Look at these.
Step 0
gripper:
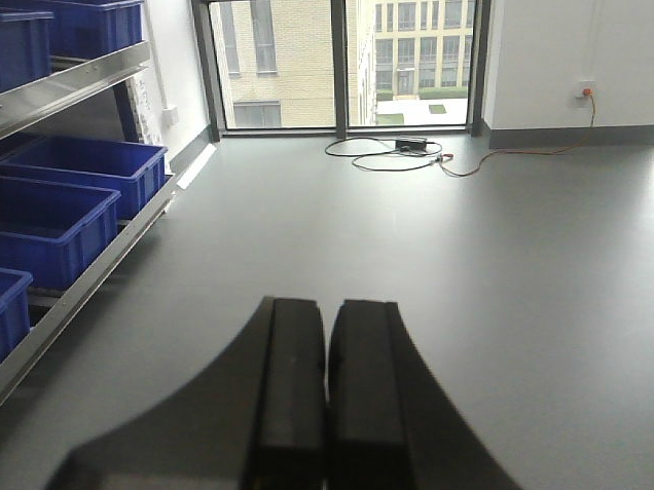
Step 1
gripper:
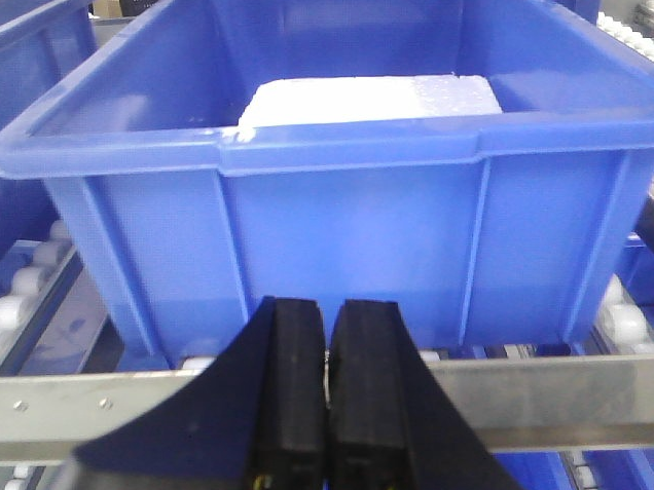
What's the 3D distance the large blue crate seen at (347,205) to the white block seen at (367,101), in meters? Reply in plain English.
0.25 m

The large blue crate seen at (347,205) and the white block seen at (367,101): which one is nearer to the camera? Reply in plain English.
I'd say the large blue crate.

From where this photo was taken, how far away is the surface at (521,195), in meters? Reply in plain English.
Somewhere near 0.27 m.

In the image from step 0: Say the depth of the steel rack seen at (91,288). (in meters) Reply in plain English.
Somewhere near 1.48 m.

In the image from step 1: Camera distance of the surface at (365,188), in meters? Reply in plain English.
Maybe 0.27 m.

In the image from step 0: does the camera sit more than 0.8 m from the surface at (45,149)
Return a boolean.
true

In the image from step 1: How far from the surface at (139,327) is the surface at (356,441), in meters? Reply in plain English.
I'd say 0.27 m.

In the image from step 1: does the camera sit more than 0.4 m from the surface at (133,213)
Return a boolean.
false

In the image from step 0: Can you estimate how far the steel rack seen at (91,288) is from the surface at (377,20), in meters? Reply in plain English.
Around 2.12 m.

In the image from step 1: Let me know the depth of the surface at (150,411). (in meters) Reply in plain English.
Its depth is about 0.07 m.

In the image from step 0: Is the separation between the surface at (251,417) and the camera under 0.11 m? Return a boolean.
true

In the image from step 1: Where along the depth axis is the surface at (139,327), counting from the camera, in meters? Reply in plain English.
Roughly 0.32 m.

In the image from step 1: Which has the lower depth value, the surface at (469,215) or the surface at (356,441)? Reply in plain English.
The surface at (356,441) sits closer.

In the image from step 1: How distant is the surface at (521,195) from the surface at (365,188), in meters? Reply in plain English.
roughly 0.08 m

